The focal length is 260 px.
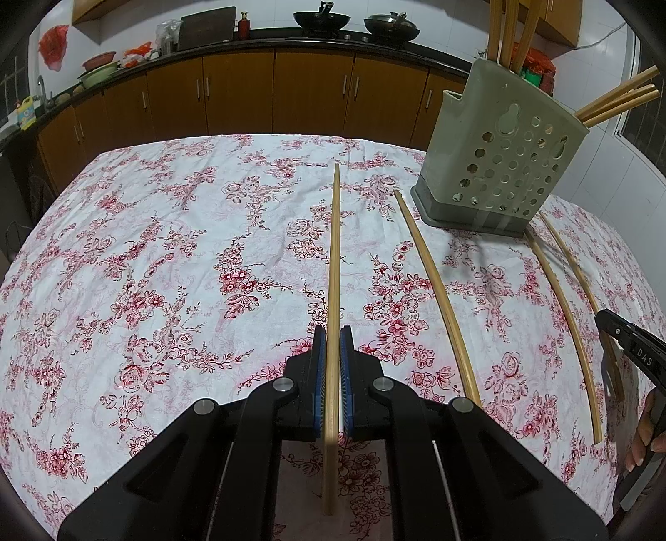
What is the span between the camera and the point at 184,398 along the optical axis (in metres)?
0.100

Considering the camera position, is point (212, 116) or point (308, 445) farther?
point (212, 116)

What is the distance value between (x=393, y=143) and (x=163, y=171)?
4.367ft

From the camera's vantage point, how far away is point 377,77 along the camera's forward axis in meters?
0.990

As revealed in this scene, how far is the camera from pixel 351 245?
178 mm

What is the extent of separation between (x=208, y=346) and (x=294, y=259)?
7.6cm

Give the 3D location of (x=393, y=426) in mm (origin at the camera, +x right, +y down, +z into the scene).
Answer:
(17, 42, 59)

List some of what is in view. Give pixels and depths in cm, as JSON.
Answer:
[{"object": "table", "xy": [125, 250], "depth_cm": 15.0}, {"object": "chopstick", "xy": [335, 250], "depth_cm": 16.6}, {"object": "perforated utensil holder", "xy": [495, 165], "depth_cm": 15.7}]

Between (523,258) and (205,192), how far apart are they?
302 millimetres

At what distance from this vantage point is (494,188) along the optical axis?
0.176 meters

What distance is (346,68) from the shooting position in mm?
954

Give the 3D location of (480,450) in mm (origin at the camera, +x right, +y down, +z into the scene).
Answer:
(38, 46, 45)

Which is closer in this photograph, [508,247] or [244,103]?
[508,247]

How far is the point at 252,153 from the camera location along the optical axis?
0.827ft

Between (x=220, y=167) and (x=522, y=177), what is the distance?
11.17 inches

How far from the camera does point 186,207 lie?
18.5 cm

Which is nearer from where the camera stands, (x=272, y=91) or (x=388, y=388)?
(x=388, y=388)

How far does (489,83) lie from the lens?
105mm
